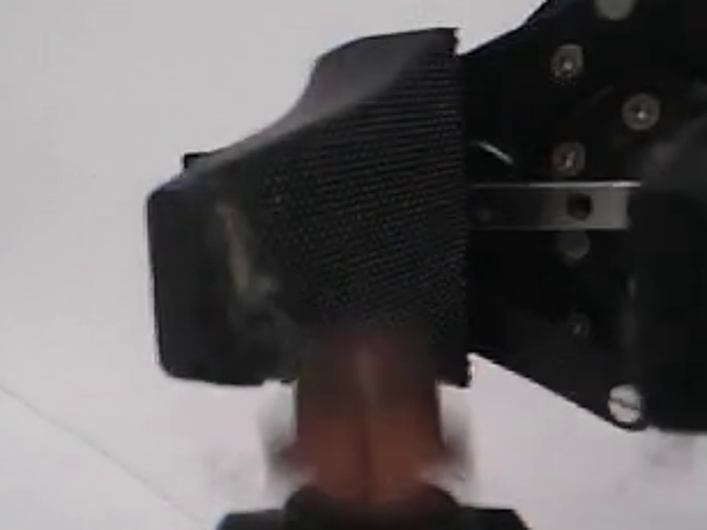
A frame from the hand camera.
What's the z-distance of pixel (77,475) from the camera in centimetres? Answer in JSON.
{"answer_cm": 78.6}

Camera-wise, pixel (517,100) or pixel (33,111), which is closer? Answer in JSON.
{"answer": "pixel (517,100)"}

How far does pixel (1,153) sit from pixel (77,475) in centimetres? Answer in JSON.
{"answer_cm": 24.3}

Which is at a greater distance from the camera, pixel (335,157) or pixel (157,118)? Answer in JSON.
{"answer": "pixel (157,118)"}

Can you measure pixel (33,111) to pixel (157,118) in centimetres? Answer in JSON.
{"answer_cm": 10.2}

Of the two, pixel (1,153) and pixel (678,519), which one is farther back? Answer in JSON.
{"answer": "pixel (1,153)"}

